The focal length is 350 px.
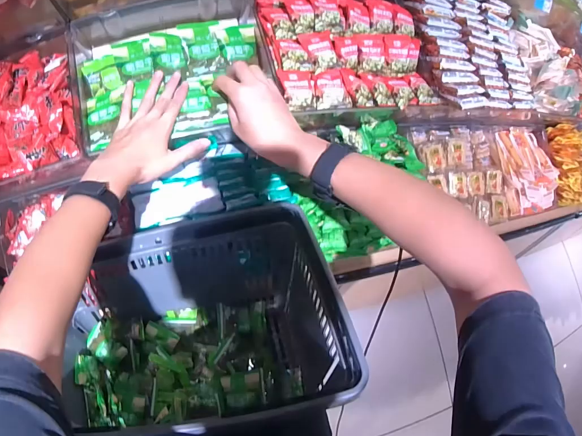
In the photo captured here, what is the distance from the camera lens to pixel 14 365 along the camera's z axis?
0.544 ft

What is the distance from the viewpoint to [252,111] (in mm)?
404

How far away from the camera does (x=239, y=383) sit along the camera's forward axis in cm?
52.7

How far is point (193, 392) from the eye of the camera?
0.522m

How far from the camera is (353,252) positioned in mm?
671

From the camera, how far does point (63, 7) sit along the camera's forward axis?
396mm

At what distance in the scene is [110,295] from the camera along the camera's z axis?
0.573 m

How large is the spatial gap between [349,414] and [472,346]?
38.85 inches

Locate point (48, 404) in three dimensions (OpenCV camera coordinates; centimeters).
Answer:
(-16.2, 12.9, 17.1)

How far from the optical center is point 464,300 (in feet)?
0.875

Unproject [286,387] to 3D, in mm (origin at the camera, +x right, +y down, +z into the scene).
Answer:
(4, 288, 552)

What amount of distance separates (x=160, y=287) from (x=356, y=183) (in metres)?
0.418

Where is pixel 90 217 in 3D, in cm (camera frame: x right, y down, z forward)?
(-18.7, -0.4, 29.0)

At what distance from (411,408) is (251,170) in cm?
98.3

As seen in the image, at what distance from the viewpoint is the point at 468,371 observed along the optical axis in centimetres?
23.0

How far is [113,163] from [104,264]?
26.0cm
